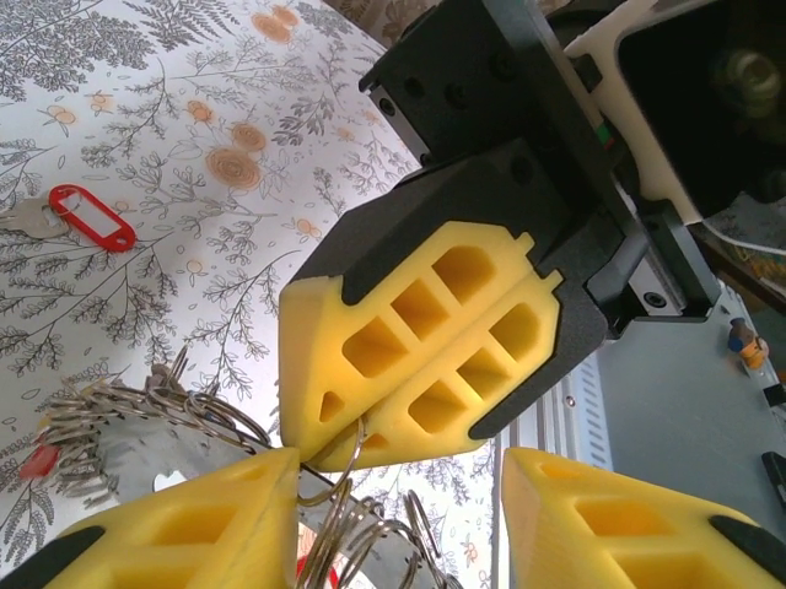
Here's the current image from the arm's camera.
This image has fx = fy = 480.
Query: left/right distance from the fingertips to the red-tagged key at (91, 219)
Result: Close to 17.4 cm to the left.
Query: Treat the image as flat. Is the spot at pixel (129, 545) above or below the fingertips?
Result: The spot at pixel (129, 545) appears below the fingertips in the image.
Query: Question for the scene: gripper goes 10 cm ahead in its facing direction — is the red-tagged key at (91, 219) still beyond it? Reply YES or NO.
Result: YES
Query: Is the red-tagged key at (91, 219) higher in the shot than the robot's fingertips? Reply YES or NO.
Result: YES.
